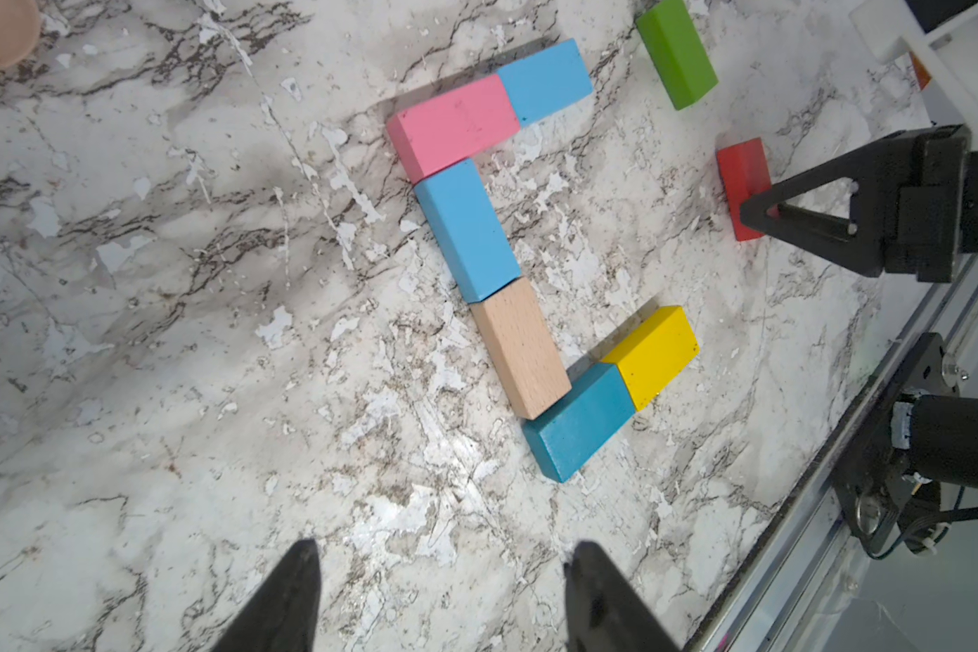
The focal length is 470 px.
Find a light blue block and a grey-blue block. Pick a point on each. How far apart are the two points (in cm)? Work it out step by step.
Light blue block: pixel (455, 202), depth ≈ 21.9 cm
Grey-blue block: pixel (568, 434), depth ≈ 23.8 cm
Gap across the image ≈ 12.0 cm
Depth gap = 23.8 − 21.9 = 1.9 cm
Straight-line distance = √(gap across the image² + depth gap²) = √(12.0² + 1.9²) = 12.1 cm
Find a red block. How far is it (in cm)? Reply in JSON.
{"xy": [741, 162], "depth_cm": 30.9}
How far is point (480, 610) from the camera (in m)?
0.227
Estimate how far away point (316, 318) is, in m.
0.203
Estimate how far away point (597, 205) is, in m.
0.275
